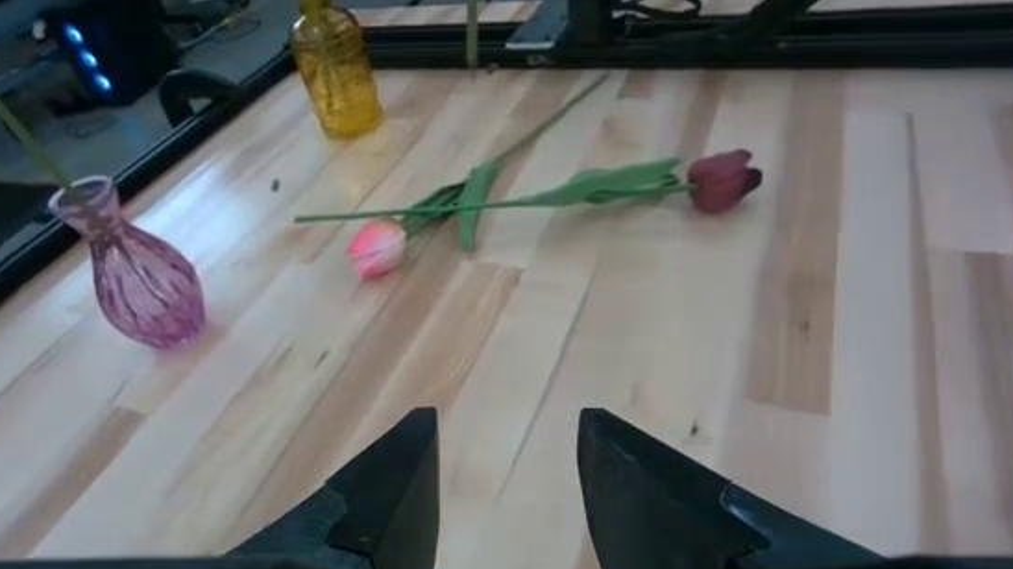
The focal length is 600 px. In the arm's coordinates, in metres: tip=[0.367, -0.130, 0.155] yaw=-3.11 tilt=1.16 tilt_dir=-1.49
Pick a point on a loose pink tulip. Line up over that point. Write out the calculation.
Loose pink tulip: at (378, 246)
Spot straight below the gripper: below the picture
Offset right in the picture: about -0.079 m
Offset up in the picture: about 0.261 m
Picture right, in the arm's axes = (cos(yaw), sin(yaw)) = (cos(-3.11), sin(-3.11)) = (-1.000, -0.032)
Picture up, in the arm's axes = (-sin(yaw), cos(yaw)) = (0.032, -1.000)
Move = offset right * picture right + offset up * picture up = -0.079 * (-1.000, -0.032) + 0.261 * (0.032, -1.000) = (0.087, -0.258) m
Target = tip + move = (0.367, -0.130) + (0.087, -0.258) = (0.454, -0.388) m
Distance to move = sqrt(0.087^2 + (-0.258)^2) = 0.272 m
Lined up already (within 0.02 m)? 0.272 >= 0.02, so no
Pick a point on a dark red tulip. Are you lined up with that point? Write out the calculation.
Dark red tulip: at (721, 178)
Spot straight below the gripper: below the picture
Offset right in the picture: about 0.146 m
Offset up in the picture: about 0.277 m
Picture right, in the arm's axes = (cos(yaw), sin(yaw)) = (cos(-3.11), sin(-3.11)) = (-1.000, -0.032)
Picture up, in the arm's axes = (-sin(yaw), cos(yaw)) = (0.032, -1.000)
Move = offset right * picture right + offset up * picture up = 0.146 * (-1.000, -0.032) + 0.277 * (0.032, -1.000) = (-0.137, -0.282) m
Target = tip + move = (0.367, -0.130) + (-0.137, -0.282) = (0.230, -0.412) m
Distance to move = sqrt((-0.137)^2 + (-0.282)^2) = 0.314 m
Lined up (within 0.02 m)? 0.314 >= 0.02, so no
